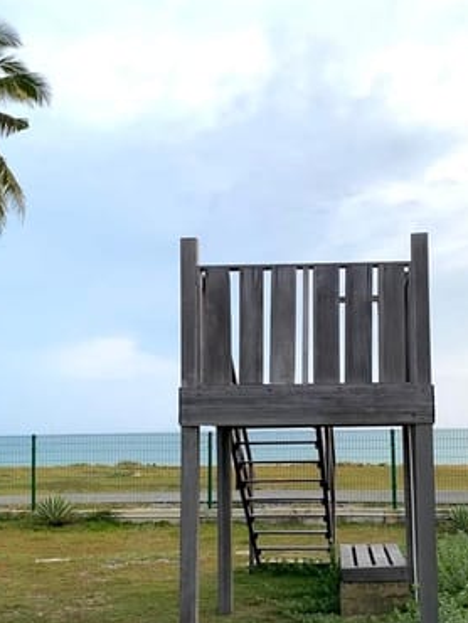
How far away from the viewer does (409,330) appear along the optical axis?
18.1ft

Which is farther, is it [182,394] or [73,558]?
[73,558]

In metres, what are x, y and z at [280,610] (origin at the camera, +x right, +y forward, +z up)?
(0.38, 6.56, -2.46)

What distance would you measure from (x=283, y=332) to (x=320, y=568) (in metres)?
3.89

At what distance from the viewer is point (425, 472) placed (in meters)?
5.20

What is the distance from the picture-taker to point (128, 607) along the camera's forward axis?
6.83m

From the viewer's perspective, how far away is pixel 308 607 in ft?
21.6

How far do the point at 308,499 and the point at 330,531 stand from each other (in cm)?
99

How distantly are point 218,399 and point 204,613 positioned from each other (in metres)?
2.22

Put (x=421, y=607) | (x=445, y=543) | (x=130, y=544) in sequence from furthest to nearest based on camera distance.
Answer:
(x=130, y=544), (x=445, y=543), (x=421, y=607)

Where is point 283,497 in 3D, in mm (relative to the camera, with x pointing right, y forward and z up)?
(483, 7823, -1811)

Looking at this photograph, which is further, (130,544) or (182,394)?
(130,544)

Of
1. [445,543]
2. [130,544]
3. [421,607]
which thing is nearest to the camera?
[421,607]

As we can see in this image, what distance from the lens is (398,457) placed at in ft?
48.3

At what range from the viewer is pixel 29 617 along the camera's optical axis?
6.56 meters

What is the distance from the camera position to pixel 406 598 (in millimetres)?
6171

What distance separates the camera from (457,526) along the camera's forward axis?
37.1ft

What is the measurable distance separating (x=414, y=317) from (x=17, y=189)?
1584 centimetres

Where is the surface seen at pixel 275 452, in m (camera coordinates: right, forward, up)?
(0.52, 10.24, -1.78)

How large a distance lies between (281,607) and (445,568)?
1.55m

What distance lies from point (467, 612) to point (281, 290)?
2.68m

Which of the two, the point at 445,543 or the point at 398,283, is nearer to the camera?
the point at 398,283

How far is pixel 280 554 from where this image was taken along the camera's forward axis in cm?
945
